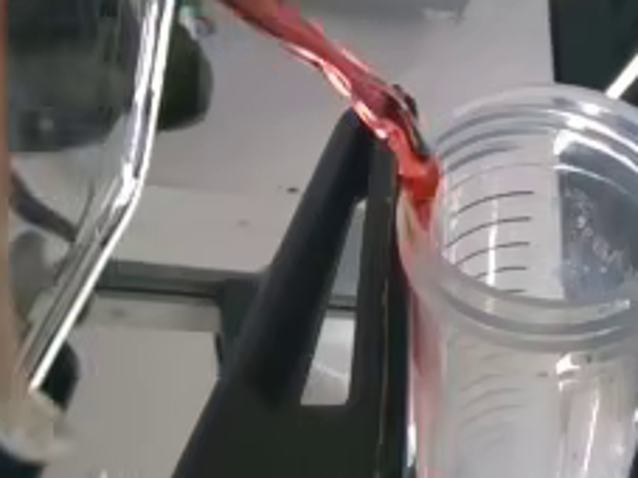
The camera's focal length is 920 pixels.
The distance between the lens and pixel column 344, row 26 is 146.6 inches.
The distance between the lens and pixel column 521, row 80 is 145.9 inches.
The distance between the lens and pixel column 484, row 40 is 148.0 inches.
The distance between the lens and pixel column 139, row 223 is 75.2 inches.
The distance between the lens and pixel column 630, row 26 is 209.9 inches.
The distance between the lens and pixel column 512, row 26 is 149.6 inches.
